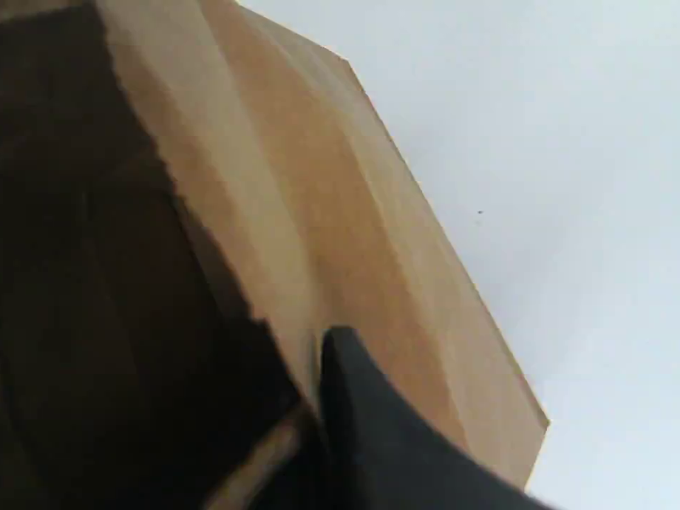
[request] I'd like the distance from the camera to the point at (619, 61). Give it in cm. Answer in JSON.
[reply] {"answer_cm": 34}
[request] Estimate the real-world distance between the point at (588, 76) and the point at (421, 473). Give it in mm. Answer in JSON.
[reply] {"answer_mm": 320}
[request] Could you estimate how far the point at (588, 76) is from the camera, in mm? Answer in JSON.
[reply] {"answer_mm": 341}
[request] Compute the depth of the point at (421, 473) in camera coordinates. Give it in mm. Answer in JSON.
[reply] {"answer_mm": 70}
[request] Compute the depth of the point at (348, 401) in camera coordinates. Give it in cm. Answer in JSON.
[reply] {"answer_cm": 9}
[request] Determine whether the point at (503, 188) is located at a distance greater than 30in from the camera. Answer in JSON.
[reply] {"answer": false}
